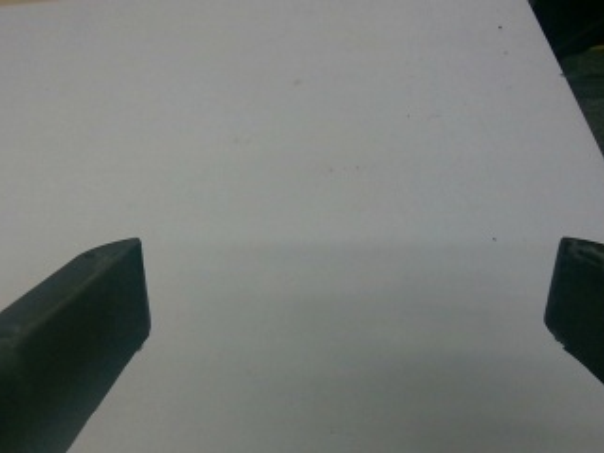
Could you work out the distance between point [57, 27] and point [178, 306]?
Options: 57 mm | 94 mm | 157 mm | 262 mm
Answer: 262 mm
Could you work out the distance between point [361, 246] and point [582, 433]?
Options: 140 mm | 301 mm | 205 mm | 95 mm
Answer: 95 mm
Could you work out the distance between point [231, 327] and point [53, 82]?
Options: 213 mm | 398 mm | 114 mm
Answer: 213 mm
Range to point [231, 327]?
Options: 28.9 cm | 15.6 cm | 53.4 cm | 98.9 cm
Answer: 15.6 cm
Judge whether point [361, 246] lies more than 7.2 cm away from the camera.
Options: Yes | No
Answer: Yes
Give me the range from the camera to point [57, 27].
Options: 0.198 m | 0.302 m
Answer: 0.302 m
